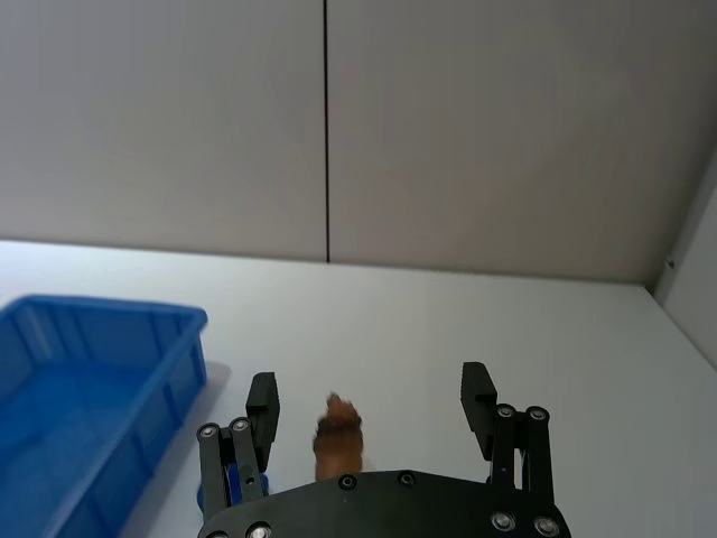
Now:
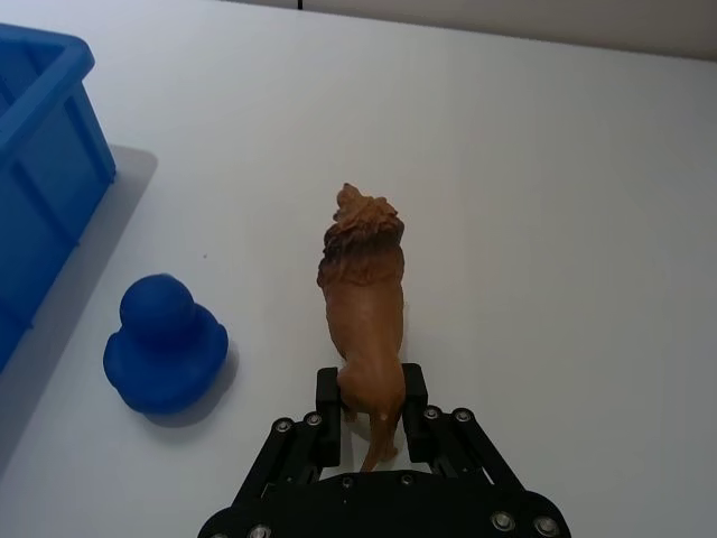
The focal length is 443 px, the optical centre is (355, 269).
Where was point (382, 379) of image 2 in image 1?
hidden
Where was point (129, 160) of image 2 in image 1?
[213, 370]
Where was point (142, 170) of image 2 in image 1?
[222, 376]
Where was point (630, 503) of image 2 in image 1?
out of view
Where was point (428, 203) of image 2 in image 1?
[403, 397]
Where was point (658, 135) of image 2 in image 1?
[576, 342]
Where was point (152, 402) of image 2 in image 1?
hidden
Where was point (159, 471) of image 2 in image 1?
out of view
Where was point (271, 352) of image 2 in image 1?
hidden
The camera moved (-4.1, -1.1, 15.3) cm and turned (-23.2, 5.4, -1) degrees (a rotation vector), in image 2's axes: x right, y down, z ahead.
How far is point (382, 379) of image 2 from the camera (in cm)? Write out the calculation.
Match in image 1: hidden, so can't triangulate
Depth ≈ 15.6 cm
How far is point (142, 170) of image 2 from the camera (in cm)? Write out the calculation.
Match in image 1: (222, 376)
Lens distortion: small
Without the rotation = (222, 376) rotated by (23.2, -5.4, 1) degrees = (176, 192)
Disparity in x = 176 − 142 = 34 px
Pixels from centre = 176 − 355 = -179 px
Depth = (focal length × move right − pixels from centre × move ahead) / disparity = (443 × (-4.1) − (-179) × 15.3) / 34 = (-1816.3 − (-2738.7)) / 34 = 922.4 / 34 = 27.1 cm
